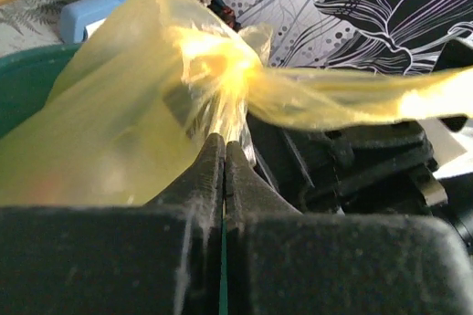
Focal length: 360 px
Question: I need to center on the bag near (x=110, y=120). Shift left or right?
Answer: left

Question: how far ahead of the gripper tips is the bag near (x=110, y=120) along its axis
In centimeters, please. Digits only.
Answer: 1.7

